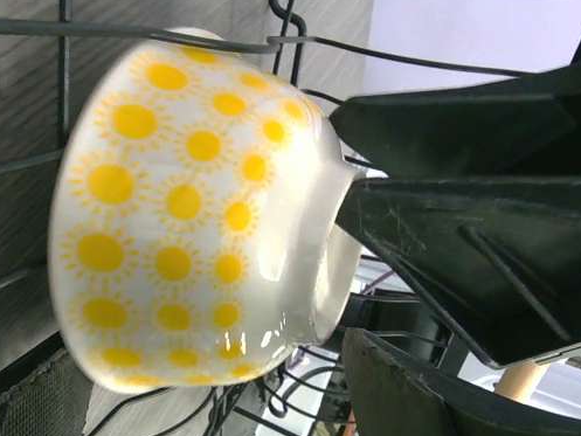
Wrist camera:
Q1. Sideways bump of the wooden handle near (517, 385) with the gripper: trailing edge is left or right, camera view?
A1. Left

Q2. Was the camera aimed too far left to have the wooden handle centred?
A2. Yes

